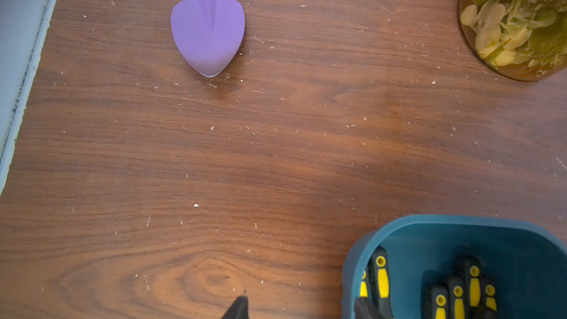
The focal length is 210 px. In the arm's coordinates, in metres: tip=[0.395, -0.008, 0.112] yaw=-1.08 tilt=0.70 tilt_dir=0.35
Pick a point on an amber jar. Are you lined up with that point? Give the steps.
Amber jar: at (527, 21)
Where the gripper would land if lowered straight down: (287, 267)
Gap right in the image: about 0.225 m
Gap up in the image: about 0.212 m
Image right, in the arm's axes = (cos(yaw), sin(yaw)) = (cos(-1.08), sin(-1.08)) = (0.471, -0.882)
Image up, in the arm's axes = (-sin(yaw), cos(yaw)) = (0.882, 0.471)
Move = gap right * image right + gap up * image up = 0.225 * (0.471, -0.882) + 0.212 * (0.882, 0.471) = (0.293, -0.099) m
Goal = tip + move = (0.395, -0.008) + (0.293, -0.099) = (0.688, -0.107) m
Distance to move = sqrt(0.293^2 + (-0.099)^2) = 0.309 m
Lined up (within 0.02 m)? 0.309 >= 0.02, so no
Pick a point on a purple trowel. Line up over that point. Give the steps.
Purple trowel: at (208, 17)
Where the gripper would land if lowered straight down: (287, 267)
Gap right in the image: about -0.082 m
Gap up in the image: about 0.230 m
Image right, in the arm's axes = (cos(yaw), sin(yaw)) = (cos(-1.08), sin(-1.08)) = (0.471, -0.882)
Image up, in the arm's axes = (-sin(yaw), cos(yaw)) = (0.882, 0.471)
Move = gap right * image right + gap up * image up = -0.082 * (0.471, -0.882) + 0.230 * (0.882, 0.471) = (0.164, 0.181) m
Goal = tip + move = (0.395, -0.008) + (0.164, 0.181) = (0.559, 0.173) m
Distance to move = sqrt(0.164^2 + 0.181^2) = 0.244 m
Lined up before the move (within 0.02 m)? 0.244 >= 0.02, so no
